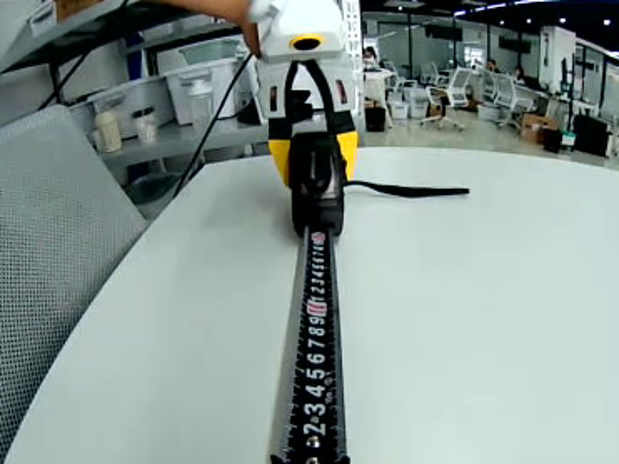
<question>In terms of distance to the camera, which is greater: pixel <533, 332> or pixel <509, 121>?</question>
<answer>pixel <509, 121></answer>
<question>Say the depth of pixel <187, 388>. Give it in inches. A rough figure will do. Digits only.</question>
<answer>7</answer>
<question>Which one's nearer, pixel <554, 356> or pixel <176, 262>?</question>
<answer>pixel <554, 356></answer>
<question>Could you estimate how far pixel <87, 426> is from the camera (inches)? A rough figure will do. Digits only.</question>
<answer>6</answer>
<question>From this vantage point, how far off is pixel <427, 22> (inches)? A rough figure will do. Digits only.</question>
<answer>198</answer>
